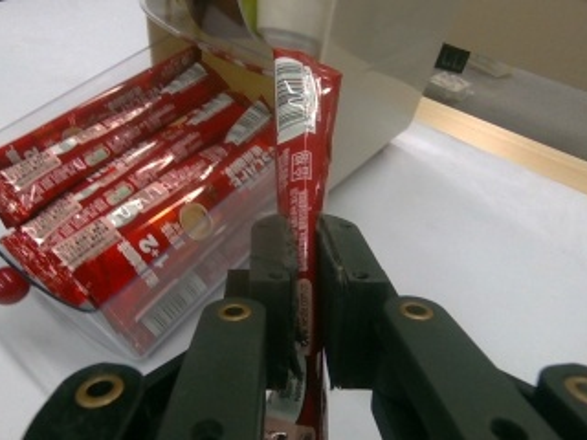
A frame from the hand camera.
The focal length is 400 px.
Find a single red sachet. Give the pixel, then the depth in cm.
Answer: (x=298, y=165), 10.8cm
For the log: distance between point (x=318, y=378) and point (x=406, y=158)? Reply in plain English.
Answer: approx 27.4cm
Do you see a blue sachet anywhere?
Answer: No.
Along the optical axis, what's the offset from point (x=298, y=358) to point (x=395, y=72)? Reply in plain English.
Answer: Just about 15.6cm.
